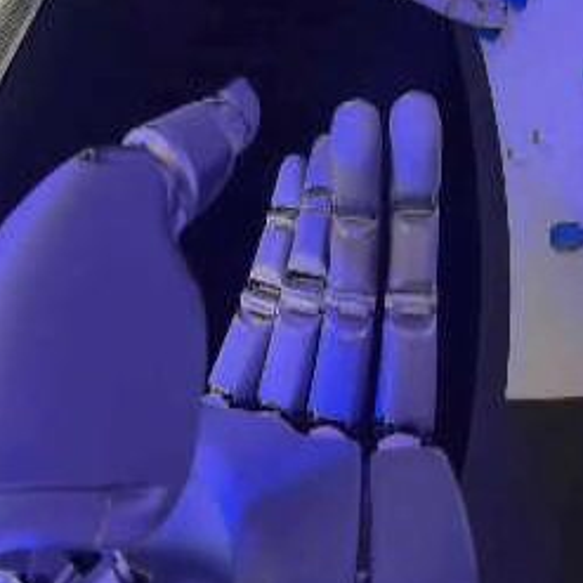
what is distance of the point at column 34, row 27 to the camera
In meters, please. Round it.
0.86
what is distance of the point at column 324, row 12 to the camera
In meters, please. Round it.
0.71
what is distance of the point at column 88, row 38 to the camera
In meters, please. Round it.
0.80
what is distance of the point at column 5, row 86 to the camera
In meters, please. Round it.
0.80
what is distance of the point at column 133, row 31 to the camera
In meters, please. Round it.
0.78
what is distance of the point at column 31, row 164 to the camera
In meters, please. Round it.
0.72
